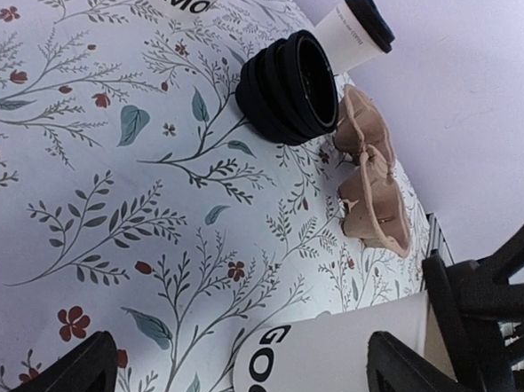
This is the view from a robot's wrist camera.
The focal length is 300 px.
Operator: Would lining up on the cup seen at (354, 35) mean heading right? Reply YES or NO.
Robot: YES
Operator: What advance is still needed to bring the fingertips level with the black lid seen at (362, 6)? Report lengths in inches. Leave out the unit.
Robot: 11.0
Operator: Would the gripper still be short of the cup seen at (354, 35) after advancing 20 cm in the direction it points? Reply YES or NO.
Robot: YES
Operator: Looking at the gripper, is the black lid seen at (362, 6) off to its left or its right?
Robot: right
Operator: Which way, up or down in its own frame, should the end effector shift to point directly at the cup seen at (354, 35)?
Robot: up
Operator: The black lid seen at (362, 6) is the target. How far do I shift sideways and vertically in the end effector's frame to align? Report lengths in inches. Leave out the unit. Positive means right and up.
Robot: (5.3, 6.5)
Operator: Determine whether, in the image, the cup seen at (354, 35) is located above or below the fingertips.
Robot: above
